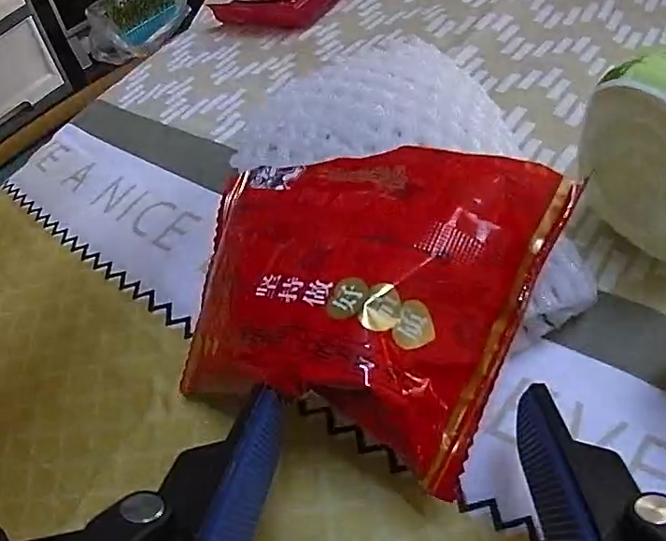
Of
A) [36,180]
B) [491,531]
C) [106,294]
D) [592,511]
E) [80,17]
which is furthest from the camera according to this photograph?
[80,17]

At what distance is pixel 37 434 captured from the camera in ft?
0.56

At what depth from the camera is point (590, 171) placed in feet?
0.50

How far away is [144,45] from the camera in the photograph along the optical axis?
1118 mm

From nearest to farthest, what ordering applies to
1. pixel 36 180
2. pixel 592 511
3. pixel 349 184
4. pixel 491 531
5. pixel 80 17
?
pixel 592 511, pixel 491 531, pixel 349 184, pixel 36 180, pixel 80 17

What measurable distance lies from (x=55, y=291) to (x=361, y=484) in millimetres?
146

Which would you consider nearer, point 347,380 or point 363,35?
point 347,380

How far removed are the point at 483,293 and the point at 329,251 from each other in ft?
0.13

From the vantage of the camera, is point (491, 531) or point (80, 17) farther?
point (80, 17)

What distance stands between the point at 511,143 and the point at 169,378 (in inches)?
5.60

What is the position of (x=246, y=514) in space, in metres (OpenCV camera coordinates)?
(-0.016, 0.043, 0.094)

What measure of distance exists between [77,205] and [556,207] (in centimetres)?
20.6

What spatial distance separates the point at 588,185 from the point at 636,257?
0.03m

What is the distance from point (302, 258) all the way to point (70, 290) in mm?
118

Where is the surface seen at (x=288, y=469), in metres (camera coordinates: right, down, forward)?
(-0.013, 0.053, 0.147)

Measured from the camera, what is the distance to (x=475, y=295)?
13.1cm

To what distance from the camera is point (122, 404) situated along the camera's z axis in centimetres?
17.2

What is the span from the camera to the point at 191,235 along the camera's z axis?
213mm

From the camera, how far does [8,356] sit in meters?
0.20

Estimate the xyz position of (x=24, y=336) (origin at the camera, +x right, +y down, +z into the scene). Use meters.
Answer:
(-0.121, 0.026, 0.201)

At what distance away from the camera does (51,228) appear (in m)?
0.24

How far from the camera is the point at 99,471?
0.16 meters

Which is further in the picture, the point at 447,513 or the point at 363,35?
the point at 363,35
